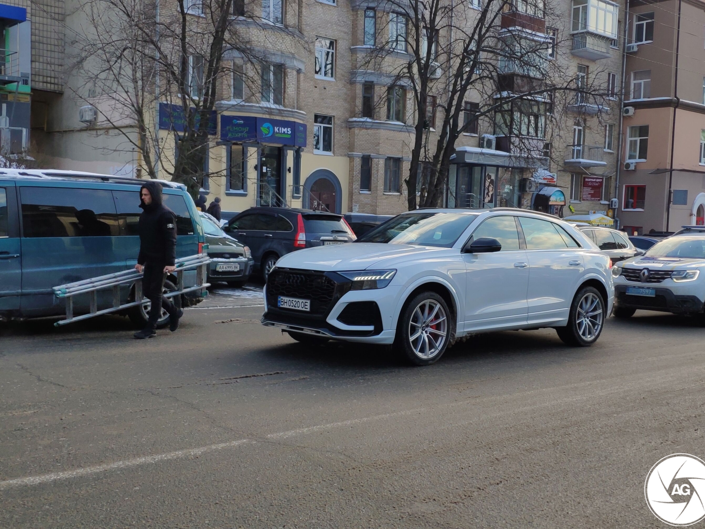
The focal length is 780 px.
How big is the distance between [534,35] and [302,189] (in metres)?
11.4

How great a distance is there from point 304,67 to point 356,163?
4.90 metres

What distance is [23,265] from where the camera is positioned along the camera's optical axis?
30.5 feet

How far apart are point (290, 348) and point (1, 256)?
11.4 feet

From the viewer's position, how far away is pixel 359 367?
808cm

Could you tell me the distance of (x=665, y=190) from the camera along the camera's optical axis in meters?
46.9

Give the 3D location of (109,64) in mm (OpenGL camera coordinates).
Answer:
(-6632, 5475, -21692)

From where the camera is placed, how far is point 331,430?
5658 mm

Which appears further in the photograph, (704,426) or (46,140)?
(46,140)

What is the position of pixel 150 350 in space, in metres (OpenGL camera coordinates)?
(-2.25, -0.96, -8.83)

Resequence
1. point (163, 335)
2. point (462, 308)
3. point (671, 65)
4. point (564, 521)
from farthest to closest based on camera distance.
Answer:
point (671, 65)
point (163, 335)
point (462, 308)
point (564, 521)

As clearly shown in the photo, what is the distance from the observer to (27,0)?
32.7 m

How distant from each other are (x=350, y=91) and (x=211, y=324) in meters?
25.5

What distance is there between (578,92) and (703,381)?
16.0m

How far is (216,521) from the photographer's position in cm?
396

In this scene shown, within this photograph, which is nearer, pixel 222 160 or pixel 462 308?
pixel 462 308

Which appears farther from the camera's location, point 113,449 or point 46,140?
point 46,140

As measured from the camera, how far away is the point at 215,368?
785 centimetres

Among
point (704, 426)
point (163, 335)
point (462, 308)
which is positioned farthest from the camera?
point (163, 335)

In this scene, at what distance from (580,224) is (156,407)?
15199 millimetres

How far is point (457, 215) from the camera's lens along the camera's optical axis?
9.22m

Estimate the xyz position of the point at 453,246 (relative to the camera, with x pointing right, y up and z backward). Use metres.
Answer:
(1.12, 0.20, -8.63)

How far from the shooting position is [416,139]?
79.2 feet
